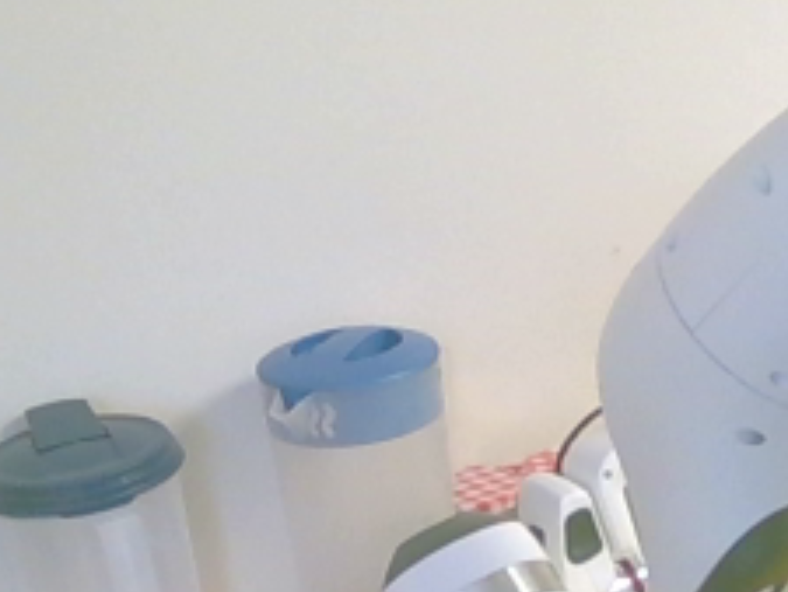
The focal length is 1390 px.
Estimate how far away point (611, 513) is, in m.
0.58
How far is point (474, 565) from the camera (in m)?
0.72
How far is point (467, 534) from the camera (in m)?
0.73
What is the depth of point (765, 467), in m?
0.56
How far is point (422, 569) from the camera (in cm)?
72.7
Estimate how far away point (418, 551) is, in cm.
73.7
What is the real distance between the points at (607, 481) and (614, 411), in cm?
3.6
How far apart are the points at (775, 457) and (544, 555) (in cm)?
22.5
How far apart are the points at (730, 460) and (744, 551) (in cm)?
5.2
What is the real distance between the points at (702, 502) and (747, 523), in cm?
2.8
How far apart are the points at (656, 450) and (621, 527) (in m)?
0.05
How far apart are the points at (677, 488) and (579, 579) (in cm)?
27.4
